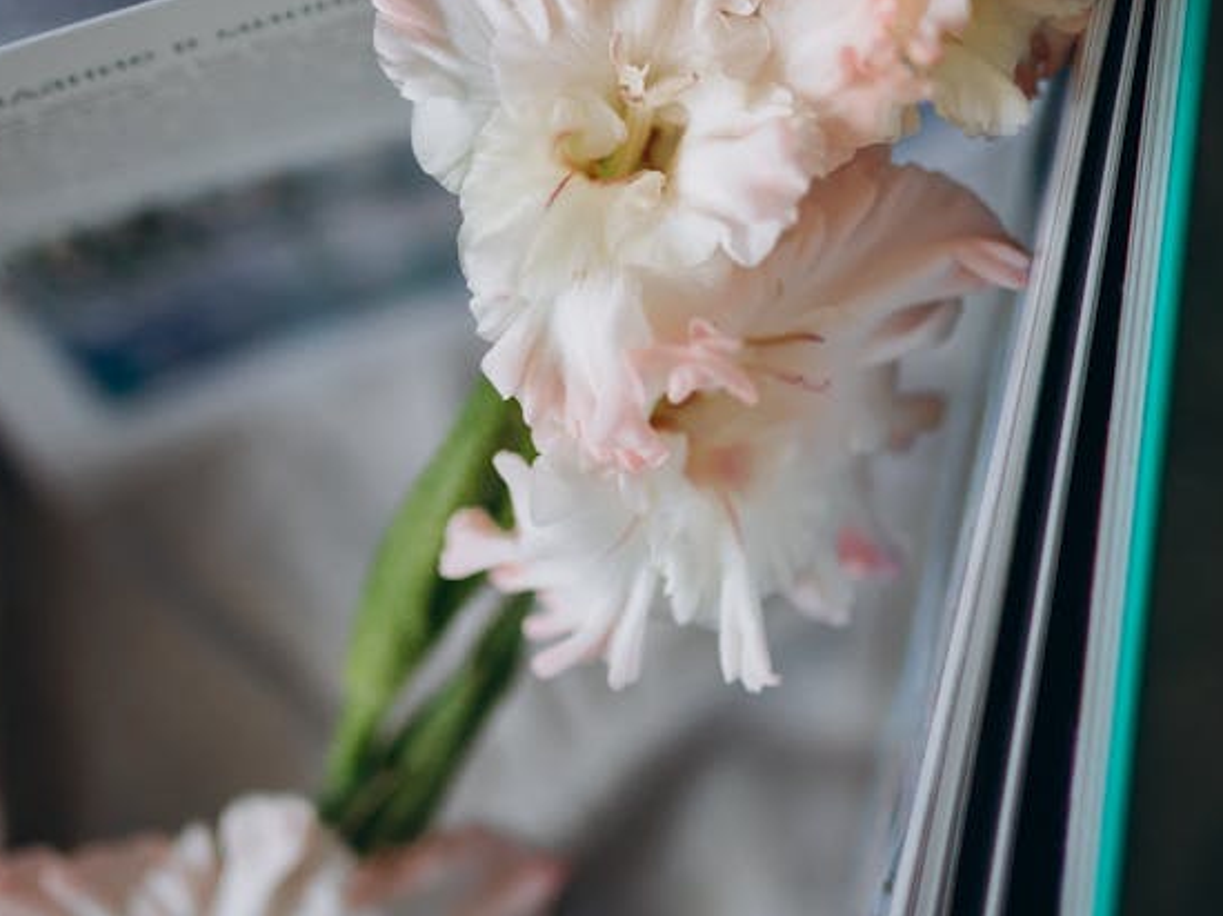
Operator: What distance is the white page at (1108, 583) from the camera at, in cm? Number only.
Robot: 25.3
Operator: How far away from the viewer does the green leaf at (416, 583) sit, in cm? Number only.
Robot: 28.6
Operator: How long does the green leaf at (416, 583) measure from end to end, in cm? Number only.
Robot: 5.6
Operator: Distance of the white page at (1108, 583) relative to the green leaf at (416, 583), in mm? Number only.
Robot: 82
